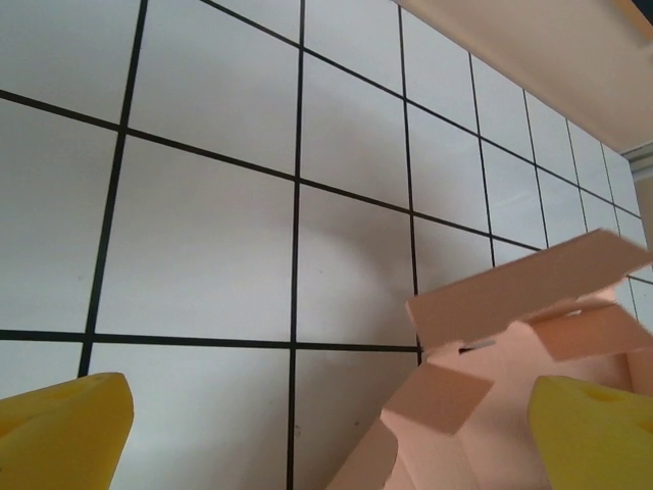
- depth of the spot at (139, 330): 0.181 m.
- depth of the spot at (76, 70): 0.191 m.
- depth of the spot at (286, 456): 0.207 m.
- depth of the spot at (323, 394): 0.228 m.
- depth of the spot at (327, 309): 0.242 m.
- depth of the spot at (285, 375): 0.217 m.
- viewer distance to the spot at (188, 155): 0.214 m.
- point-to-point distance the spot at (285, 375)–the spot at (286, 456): 0.041 m.
